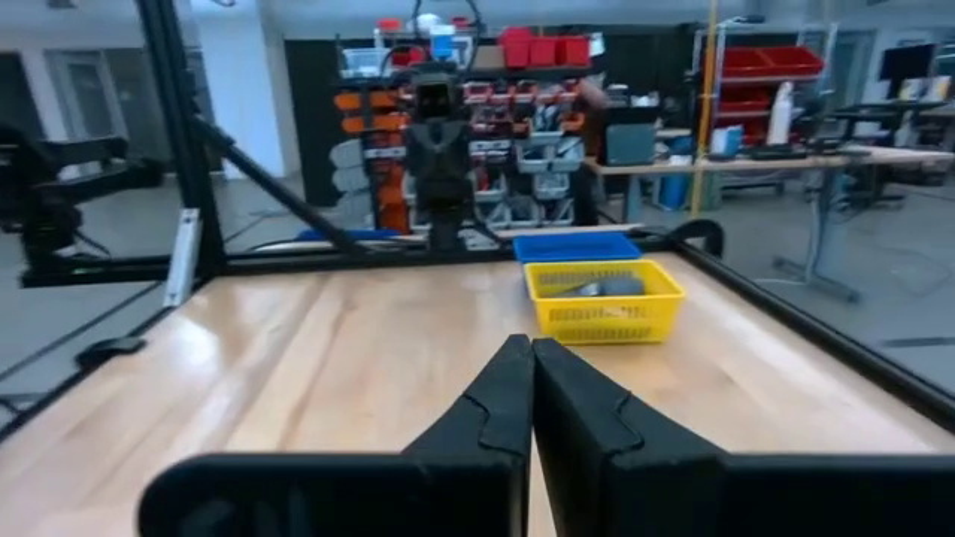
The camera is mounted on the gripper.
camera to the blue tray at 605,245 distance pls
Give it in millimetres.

around 638 millimetres

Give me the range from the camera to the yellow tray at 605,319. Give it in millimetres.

around 466 millimetres

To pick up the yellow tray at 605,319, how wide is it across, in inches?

around 5.4 inches

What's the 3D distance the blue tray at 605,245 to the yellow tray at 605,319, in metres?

around 0.194 metres

